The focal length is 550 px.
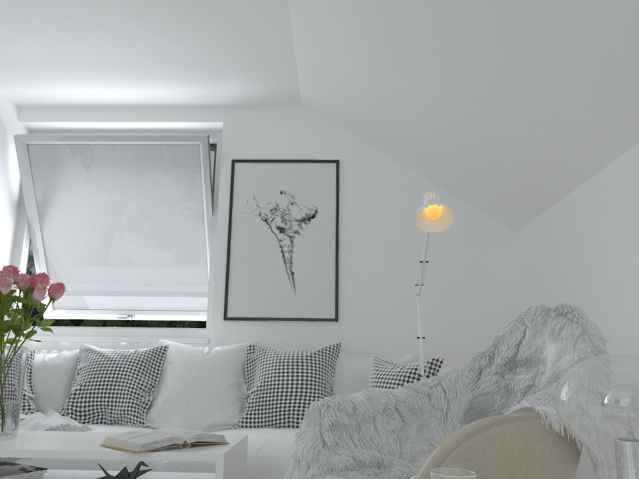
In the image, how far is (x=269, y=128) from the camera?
3769mm

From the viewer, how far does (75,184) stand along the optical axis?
3781 millimetres

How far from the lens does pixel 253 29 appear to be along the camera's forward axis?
291cm

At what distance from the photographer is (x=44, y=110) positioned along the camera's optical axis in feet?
12.6

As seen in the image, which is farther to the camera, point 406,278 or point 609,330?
point 406,278

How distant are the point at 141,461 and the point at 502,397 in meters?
1.15

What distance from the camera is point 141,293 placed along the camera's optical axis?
13.1 feet

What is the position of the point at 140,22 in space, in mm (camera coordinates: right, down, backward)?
(-928, -1122, -2864)

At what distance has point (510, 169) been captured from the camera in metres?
2.88

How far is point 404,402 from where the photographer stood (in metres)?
1.75

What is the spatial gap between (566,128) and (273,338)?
2.06 metres

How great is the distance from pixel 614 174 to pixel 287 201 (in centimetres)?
196

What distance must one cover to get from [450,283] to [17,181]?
9.88ft

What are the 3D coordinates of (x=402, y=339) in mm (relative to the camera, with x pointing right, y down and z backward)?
(517, 621, -3433)

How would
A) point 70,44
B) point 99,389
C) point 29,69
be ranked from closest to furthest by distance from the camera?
point 99,389
point 70,44
point 29,69

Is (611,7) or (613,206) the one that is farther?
(613,206)

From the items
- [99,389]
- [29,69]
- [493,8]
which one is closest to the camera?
[493,8]

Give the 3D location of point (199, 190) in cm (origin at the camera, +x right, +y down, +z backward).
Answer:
(-81, -33, -377)

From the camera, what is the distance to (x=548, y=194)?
9.47 ft

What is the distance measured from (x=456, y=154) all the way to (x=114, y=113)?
7.68 ft

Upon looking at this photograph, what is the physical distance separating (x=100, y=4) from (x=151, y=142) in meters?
1.07

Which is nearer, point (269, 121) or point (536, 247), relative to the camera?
point (536, 247)

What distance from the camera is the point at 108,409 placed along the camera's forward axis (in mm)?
2846
